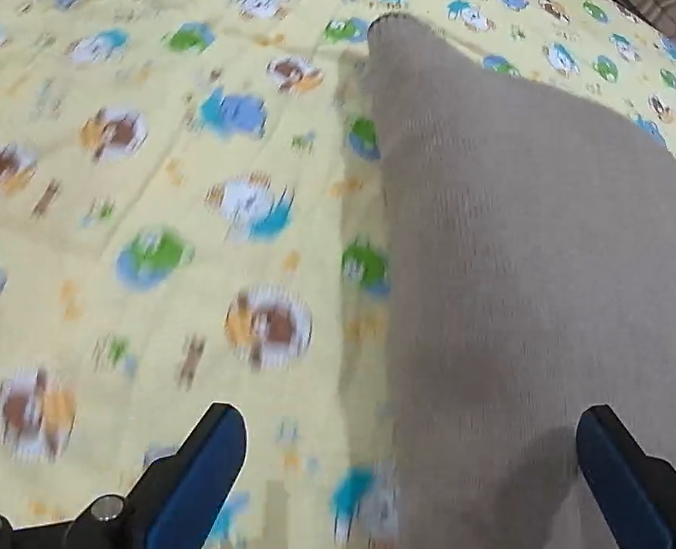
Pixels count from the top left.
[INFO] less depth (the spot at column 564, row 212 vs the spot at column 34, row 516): the spot at column 34, row 516
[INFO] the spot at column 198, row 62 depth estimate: 22.4cm
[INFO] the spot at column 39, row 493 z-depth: 12.0cm
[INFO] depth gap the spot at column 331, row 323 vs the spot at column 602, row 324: 4.4cm
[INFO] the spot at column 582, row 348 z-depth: 13.1cm
